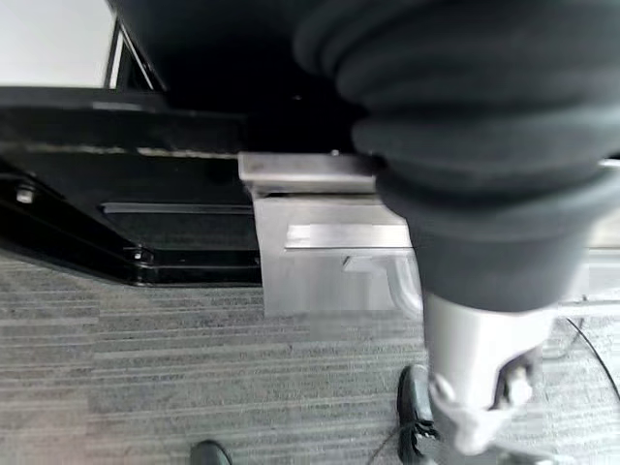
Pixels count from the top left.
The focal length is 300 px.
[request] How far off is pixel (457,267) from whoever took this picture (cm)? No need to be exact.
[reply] 5
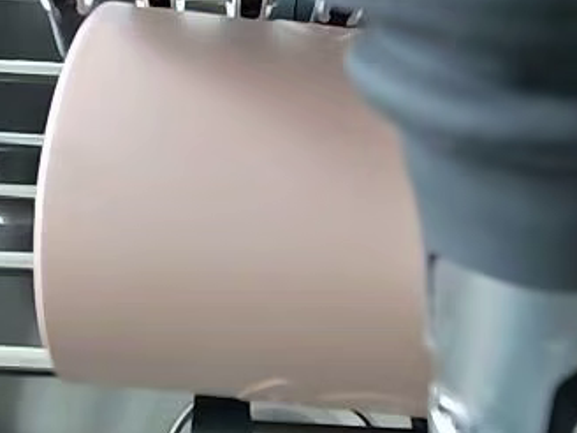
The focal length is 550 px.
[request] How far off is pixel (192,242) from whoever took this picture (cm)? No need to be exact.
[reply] 9
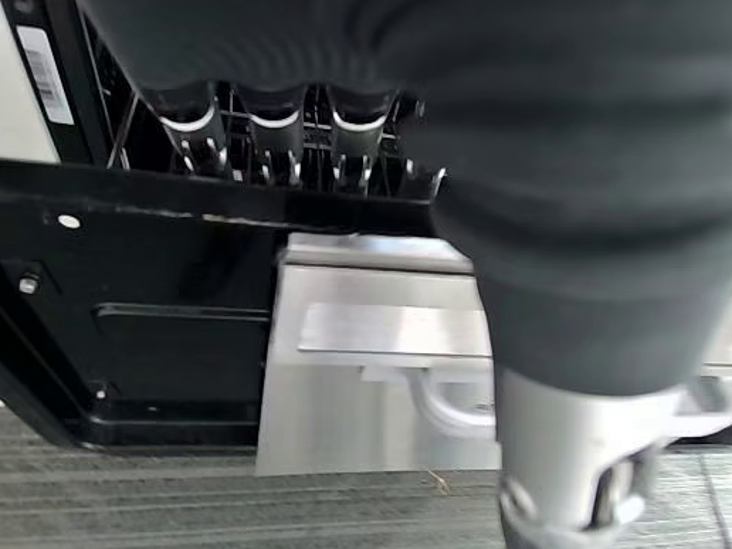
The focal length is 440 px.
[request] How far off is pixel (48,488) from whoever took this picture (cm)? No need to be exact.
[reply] 55
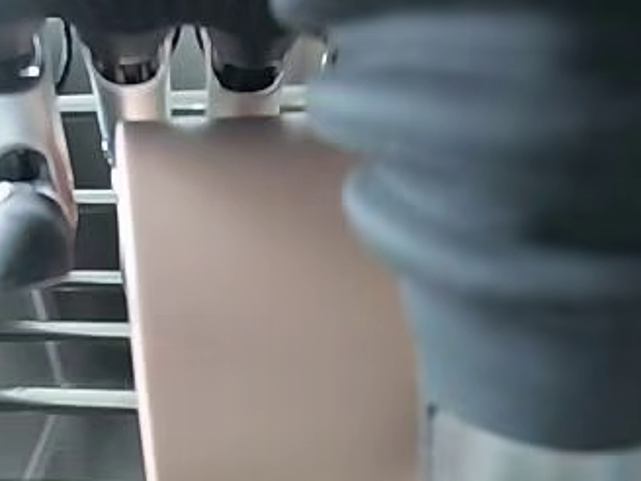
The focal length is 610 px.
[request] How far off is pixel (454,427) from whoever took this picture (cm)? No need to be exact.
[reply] 7
